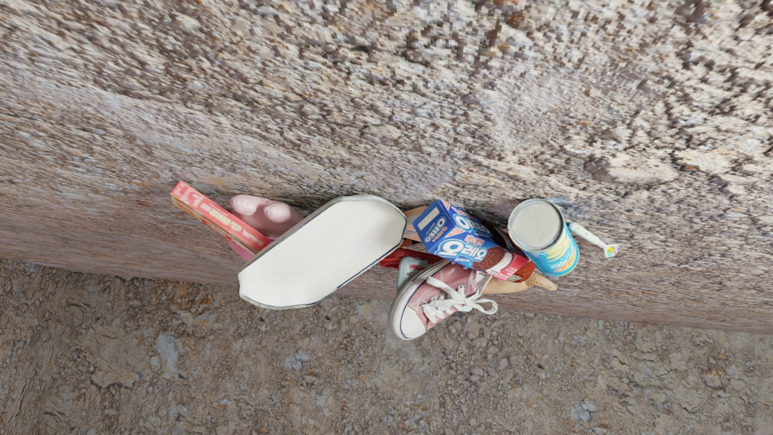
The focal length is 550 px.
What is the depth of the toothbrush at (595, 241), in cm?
86.5
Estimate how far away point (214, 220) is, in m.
0.806
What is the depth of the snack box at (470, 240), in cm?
80.6
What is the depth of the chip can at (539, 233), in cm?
77.7
